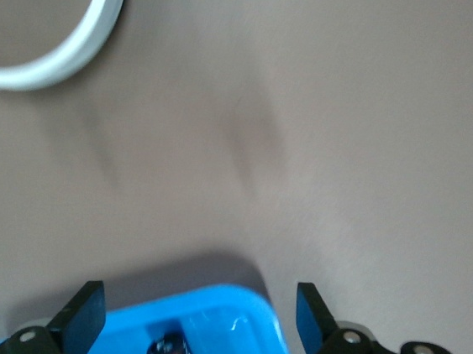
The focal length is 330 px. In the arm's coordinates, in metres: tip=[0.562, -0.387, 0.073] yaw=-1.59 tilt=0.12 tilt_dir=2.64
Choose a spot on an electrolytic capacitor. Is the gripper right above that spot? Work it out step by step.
Electrolytic capacitor: pixel (169, 353)
Going straight down, the gripper lands at: (213, 239)
Error right in the picture: about -0.032 m
Error up in the picture: about -0.078 m
Picture right, in the arm's axes = (cos(yaw), sin(yaw)) = (cos(-1.59), sin(-1.59)) = (-0.019, -1.000)
Picture up, in the arm's axes = (-sin(yaw), cos(yaw)) = (1.000, -0.019)
Move = error right * picture right + error up * picture up = -0.032 * (-0.019, -1.000) + (-0.078) * (1.000, -0.019) = (-0.077, 0.033) m
Target = tip + move = (0.562, -0.387) + (-0.077, 0.033) = (0.485, -0.354) m
Length of the move = sqrt((-0.077)^2 + 0.033^2) = 0.084 m
Lined up (within 0.02 m)? 0.084 >= 0.02, so no
